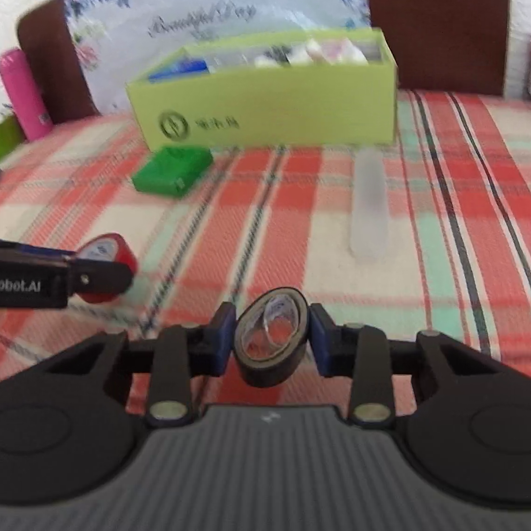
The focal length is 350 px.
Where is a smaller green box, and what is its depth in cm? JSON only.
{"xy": [171, 171], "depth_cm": 31.2}
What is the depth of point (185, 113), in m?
0.345
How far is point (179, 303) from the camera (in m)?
0.220
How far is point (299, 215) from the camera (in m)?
0.271
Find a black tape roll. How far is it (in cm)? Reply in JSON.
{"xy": [264, 371], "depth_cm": 11.5}
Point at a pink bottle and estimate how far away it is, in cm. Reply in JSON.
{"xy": [28, 106], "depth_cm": 51.9}
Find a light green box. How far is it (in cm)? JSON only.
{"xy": [314, 103], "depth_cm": 31.1}
